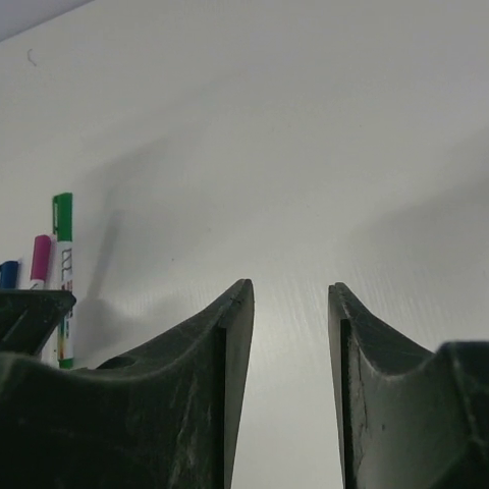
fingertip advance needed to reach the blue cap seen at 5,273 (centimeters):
11.7
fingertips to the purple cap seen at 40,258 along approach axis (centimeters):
12.7
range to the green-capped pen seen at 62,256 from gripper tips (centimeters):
28.5
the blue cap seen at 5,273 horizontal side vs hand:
left
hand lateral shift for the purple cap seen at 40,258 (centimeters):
left by 23.0
